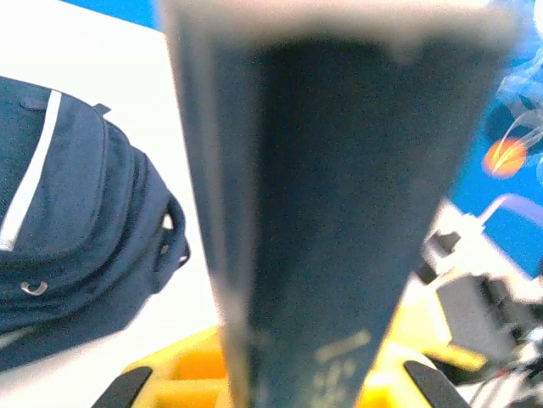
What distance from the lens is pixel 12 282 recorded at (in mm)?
238

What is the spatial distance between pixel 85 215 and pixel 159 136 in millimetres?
334

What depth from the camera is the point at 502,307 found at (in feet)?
0.753

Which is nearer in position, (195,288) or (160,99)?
(195,288)

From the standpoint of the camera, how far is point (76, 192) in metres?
0.297

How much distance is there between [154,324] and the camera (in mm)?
348

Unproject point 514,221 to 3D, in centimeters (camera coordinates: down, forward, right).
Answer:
(3.3, 60.4, 44.4)

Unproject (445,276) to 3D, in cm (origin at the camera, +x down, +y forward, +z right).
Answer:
(6.6, 30.1, 15.7)

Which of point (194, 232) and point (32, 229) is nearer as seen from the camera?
point (32, 229)

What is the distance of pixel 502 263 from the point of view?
62.0 cm

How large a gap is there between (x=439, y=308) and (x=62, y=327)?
0.948 ft

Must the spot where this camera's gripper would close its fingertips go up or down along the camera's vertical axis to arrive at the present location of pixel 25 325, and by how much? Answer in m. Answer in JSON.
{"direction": "down", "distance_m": 0.060}

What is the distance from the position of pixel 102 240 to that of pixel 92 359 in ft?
0.353

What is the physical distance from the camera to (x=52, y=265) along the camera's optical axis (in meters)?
0.255

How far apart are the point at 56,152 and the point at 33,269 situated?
0.120 m

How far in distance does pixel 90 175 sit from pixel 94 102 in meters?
0.323

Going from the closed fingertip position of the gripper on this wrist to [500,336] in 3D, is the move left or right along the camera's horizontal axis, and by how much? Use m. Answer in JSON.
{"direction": "right", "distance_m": 0.147}

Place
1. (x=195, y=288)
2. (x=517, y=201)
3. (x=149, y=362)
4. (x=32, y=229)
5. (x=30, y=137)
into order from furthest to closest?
(x=517, y=201) > (x=195, y=288) > (x=30, y=137) > (x=32, y=229) > (x=149, y=362)

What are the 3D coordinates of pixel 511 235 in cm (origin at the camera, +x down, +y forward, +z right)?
(5.8, 60.9, 44.1)

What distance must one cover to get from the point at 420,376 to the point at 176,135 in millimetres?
618

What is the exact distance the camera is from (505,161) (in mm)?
612

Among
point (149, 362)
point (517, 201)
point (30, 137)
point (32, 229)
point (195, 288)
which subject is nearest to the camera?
point (149, 362)

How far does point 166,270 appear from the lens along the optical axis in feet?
1.146

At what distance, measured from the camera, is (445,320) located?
214 millimetres

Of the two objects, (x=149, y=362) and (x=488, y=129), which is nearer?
(x=149, y=362)

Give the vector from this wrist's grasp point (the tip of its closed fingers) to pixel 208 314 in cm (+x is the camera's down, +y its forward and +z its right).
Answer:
(9.4, 29.4, -7.6)

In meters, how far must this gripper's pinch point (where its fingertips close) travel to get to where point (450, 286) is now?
0.184
